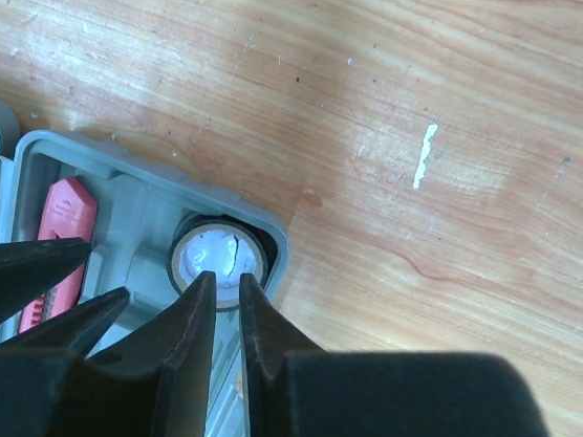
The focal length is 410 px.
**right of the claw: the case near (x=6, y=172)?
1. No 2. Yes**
1. No

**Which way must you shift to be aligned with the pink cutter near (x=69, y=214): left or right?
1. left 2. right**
1. left

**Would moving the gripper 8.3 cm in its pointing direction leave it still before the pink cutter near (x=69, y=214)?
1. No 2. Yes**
1. No

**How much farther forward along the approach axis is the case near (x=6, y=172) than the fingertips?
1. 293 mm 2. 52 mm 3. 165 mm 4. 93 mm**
2. 52 mm

